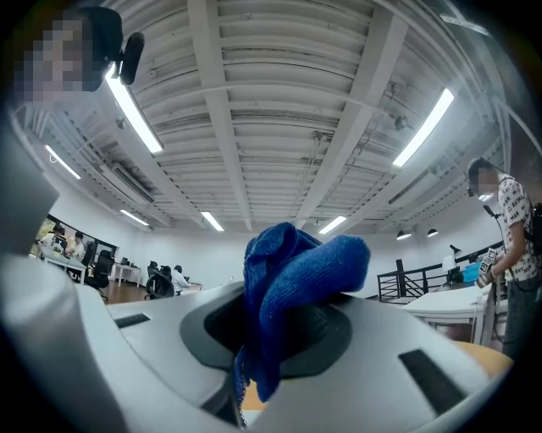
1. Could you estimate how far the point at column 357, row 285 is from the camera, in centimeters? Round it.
7 cm
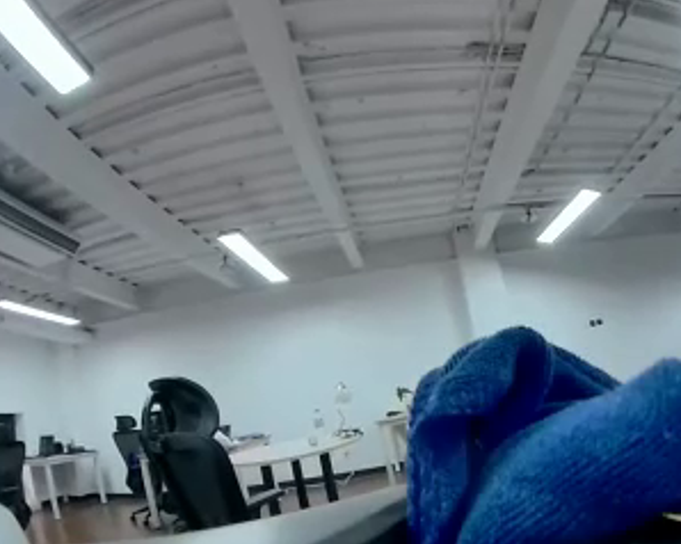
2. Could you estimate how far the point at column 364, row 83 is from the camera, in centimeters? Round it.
217 cm
